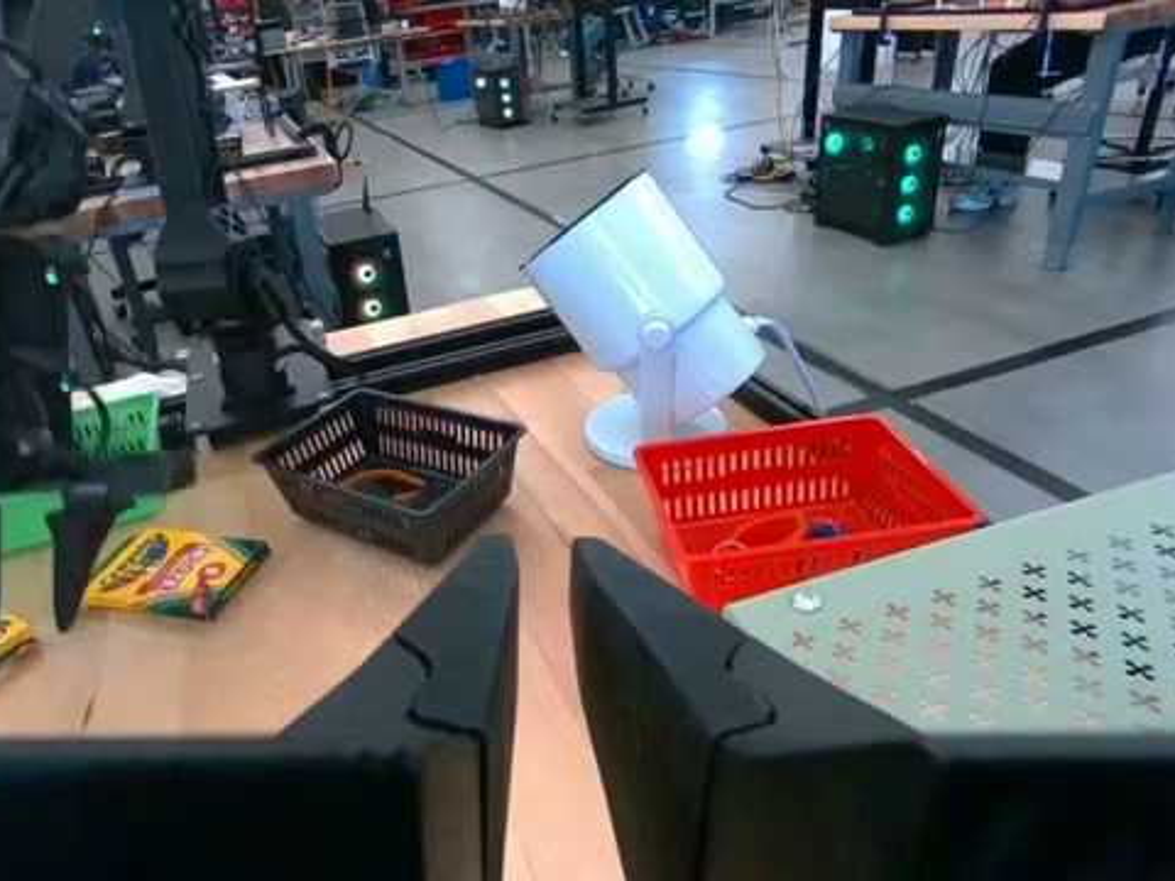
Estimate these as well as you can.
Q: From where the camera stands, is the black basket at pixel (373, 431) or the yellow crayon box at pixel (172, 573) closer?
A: Pretty sure it's the yellow crayon box.
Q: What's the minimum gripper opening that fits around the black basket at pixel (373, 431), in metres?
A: Roughly 0.167 metres.
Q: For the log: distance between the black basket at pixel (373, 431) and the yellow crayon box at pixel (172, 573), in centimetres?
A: The distance is about 17.9 centimetres.
